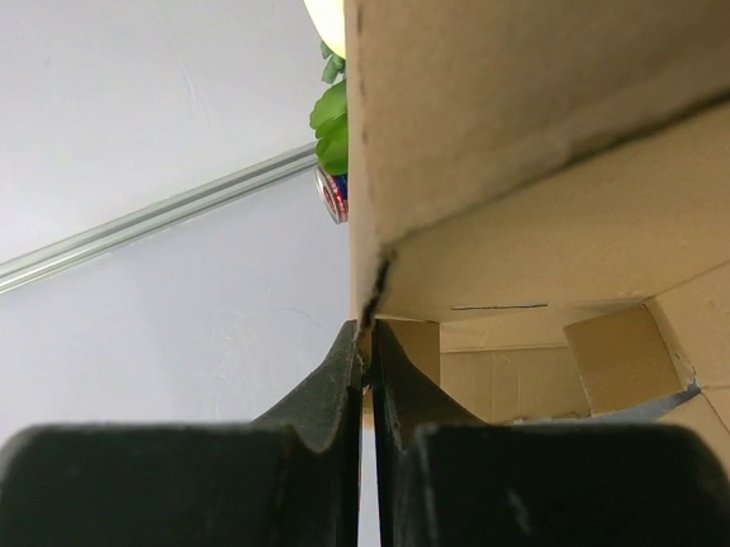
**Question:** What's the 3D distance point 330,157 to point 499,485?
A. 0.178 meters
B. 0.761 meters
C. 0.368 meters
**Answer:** C

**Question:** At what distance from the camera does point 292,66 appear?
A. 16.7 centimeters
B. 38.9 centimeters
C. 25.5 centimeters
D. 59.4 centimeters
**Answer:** D

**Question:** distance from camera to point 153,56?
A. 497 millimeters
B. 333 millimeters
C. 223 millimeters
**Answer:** A

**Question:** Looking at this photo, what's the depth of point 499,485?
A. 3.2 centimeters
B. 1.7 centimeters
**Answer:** A

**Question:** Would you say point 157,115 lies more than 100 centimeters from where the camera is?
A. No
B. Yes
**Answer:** A

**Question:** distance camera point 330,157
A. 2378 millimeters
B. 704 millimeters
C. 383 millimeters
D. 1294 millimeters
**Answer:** C

